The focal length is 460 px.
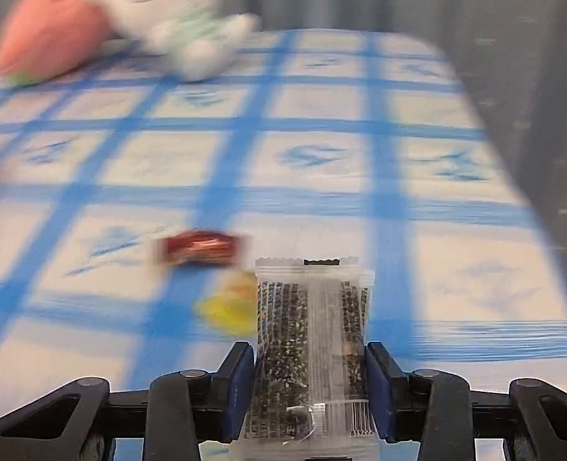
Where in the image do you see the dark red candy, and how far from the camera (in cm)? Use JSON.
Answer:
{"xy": [200, 248], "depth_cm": 26.8}

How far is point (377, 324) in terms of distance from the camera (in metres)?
0.237

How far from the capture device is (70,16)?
18.91 inches

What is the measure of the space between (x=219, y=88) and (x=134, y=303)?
30.1 cm

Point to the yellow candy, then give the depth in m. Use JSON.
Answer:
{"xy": [228, 306], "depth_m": 0.244}

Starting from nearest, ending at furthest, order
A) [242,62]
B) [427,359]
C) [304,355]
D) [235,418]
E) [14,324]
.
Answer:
1. [235,418]
2. [304,355]
3. [427,359]
4. [14,324]
5. [242,62]

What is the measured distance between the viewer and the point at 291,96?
459mm

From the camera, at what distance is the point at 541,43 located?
64.3cm

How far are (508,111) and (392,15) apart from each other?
262mm

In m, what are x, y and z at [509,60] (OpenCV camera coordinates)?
(0.377, -0.290, 0.684)

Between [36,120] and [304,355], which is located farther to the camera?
[36,120]

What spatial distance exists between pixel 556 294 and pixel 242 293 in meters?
0.185

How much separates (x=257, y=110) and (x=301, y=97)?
50mm

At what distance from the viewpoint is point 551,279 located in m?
0.253

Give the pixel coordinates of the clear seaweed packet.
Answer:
(313, 359)

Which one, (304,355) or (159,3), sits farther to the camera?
(159,3)

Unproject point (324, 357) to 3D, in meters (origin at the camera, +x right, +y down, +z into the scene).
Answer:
(0.013, 0.039, 0.139)

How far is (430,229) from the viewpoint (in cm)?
29.4

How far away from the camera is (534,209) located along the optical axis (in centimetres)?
94.5

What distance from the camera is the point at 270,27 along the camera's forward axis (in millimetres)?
708
